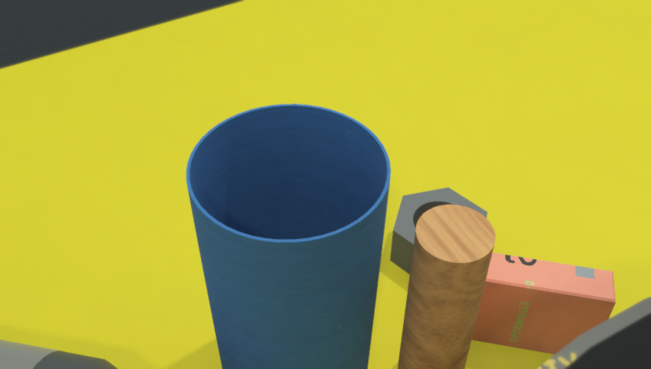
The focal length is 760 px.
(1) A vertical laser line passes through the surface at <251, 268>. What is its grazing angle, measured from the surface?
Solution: 1 degree
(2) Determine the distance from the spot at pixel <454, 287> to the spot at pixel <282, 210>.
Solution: 7.6 cm
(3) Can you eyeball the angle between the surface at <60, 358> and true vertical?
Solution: 53 degrees
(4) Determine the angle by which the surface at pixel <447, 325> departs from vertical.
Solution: 0 degrees
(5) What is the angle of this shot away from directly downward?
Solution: 46 degrees
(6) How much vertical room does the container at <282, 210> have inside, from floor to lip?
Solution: 10.3 cm
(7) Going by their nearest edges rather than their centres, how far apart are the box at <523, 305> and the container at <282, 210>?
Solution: 3.3 cm
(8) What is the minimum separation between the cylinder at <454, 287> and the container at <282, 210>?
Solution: 1.0 cm
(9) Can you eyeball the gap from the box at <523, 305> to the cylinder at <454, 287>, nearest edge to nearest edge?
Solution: 0.7 cm
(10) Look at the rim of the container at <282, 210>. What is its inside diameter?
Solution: 6.0 cm
